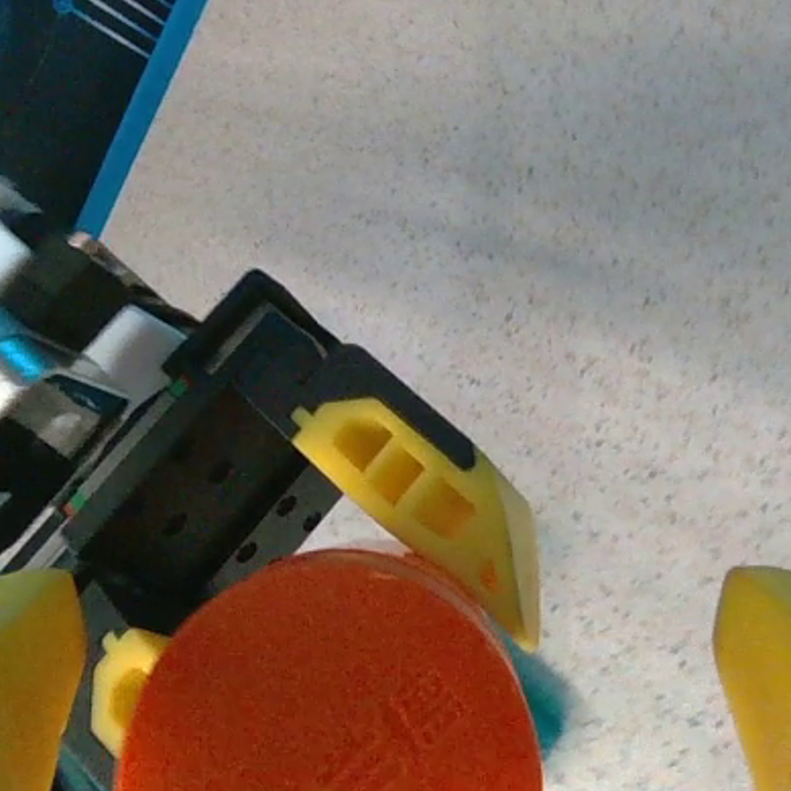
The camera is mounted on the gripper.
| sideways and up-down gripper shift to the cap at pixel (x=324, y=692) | left by 8 millimetres, then down by 8 millimetres |
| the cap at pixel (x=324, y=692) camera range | 92 millimetres |
